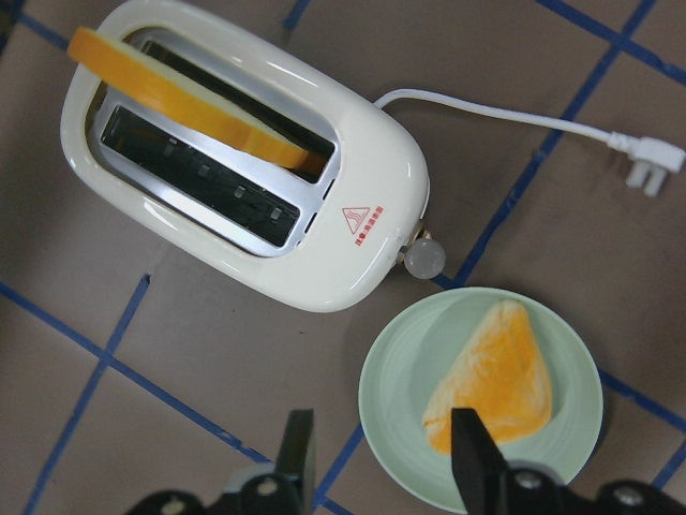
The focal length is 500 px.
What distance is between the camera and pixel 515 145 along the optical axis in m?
0.407

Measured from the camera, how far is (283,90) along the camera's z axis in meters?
0.276

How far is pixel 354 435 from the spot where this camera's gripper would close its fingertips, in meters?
0.311

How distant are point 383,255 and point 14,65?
42.6cm

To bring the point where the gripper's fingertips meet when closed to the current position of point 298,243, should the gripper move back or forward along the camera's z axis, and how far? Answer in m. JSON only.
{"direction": "forward", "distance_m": 0.126}

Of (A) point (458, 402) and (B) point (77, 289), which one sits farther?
(B) point (77, 289)

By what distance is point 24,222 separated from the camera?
0.482 m

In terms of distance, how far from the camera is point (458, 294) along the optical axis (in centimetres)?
40.9

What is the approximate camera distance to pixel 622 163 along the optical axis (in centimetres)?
39.6

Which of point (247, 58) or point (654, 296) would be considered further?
point (654, 296)

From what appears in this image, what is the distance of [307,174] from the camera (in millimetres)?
293

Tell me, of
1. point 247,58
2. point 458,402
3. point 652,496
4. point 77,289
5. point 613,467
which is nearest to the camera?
point 652,496

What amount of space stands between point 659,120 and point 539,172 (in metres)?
0.098

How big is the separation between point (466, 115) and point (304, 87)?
18.4 centimetres

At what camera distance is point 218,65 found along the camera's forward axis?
0.926 feet

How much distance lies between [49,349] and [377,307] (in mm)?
330

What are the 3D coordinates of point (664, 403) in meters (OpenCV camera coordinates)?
(0.261, 0.124, 0.409)

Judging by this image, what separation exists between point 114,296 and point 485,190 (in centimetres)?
35.7

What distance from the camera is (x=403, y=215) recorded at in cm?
28.0

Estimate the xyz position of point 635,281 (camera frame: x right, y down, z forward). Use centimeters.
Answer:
(23.3, 2.2, 40.3)

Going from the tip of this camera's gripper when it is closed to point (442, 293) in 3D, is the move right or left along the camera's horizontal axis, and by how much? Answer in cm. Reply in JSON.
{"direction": "right", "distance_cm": 6.5}

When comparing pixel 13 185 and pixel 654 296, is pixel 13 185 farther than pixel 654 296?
Yes

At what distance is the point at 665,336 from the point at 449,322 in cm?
17.4

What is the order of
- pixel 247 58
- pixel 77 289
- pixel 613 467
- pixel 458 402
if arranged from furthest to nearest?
pixel 77 289, pixel 613 467, pixel 458 402, pixel 247 58

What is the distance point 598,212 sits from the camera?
40.2 cm

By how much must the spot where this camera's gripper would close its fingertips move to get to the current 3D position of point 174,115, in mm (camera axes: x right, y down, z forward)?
(-89, -122, 61)

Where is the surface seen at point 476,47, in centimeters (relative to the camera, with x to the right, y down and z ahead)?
(10.4, -16.9, 40.5)
